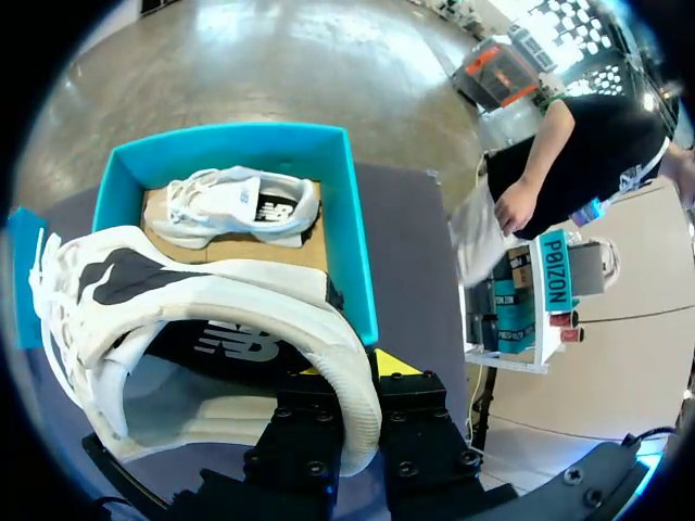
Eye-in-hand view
point (172,243) to point (555,325) dist (m) ... 1.49
depth at point (210,140) (m) ... 0.23
Euclidean point (210,140)–point (440,237) (m) ... 0.51
point (440,237) camera depth (m) ... 0.53
est. distance point (500,380) to point (355,76) (m) ... 2.96
point (500,380) depth value (m) ... 1.48
